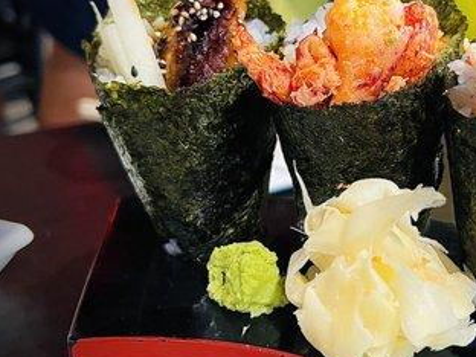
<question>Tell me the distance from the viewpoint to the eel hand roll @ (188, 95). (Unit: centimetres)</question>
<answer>About 37.9 centimetres</answer>
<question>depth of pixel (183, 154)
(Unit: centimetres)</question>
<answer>About 39.0 centimetres</answer>
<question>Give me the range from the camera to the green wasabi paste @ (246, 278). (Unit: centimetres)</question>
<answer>About 37.5 centimetres</answer>
